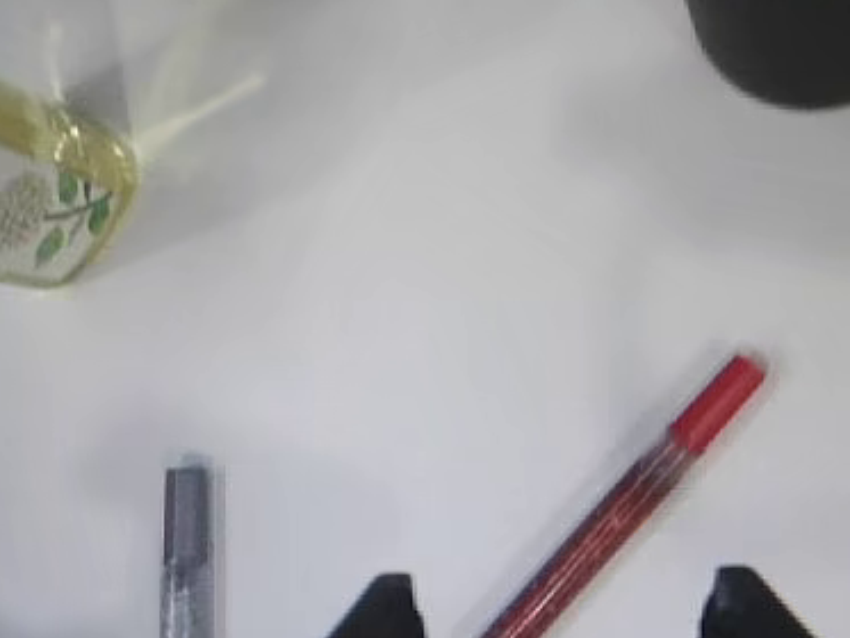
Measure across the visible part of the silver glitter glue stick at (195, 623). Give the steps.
True span ≈ 1.9 cm
Edge pixels: (160, 623), (222, 623)
Span in pixels = 222 - 160 = 62 px
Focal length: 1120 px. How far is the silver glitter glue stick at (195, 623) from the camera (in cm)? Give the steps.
Depth = focal length · true span / span in pixels = 1120 · 1.9 / 62 = 34.3 cm
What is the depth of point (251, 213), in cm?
38.5
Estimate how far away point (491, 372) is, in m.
0.359
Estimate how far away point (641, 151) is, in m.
0.353
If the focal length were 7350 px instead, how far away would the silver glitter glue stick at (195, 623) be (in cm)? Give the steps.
Depth = focal length · true span / span in pixels = 7350 · 1.9 / 62 = 225.2 cm
